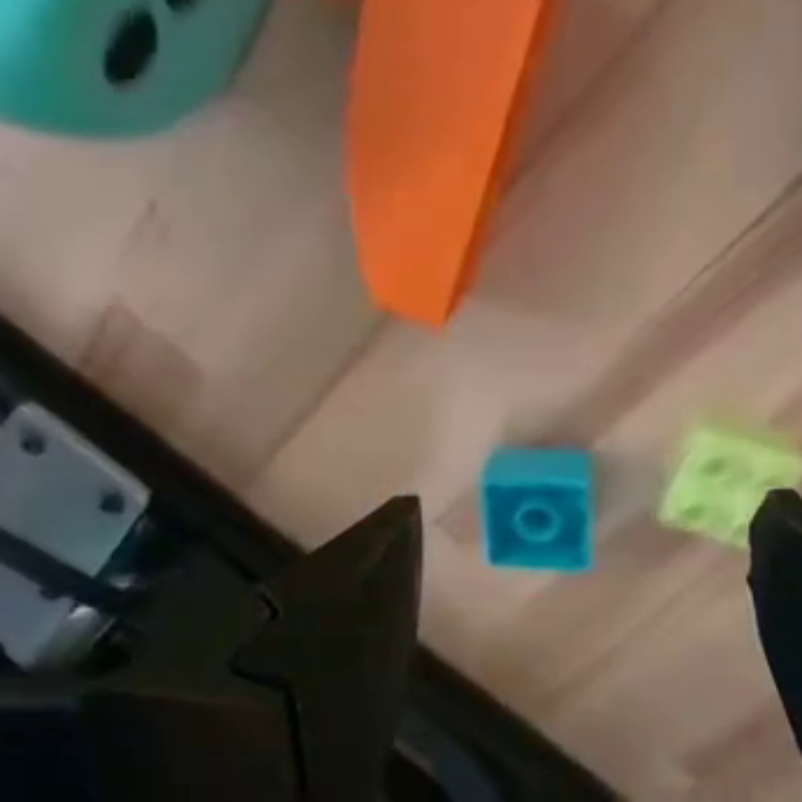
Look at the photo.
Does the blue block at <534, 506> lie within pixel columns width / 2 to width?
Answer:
yes
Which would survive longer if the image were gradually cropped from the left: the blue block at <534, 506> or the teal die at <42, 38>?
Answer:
the blue block
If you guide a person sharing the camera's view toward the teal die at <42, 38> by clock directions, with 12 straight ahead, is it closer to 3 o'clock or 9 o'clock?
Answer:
9 o'clock
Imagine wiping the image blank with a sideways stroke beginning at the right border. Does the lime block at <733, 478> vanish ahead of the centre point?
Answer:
yes
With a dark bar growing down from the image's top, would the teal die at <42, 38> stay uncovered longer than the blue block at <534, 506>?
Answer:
no
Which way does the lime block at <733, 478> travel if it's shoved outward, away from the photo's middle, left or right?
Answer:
right
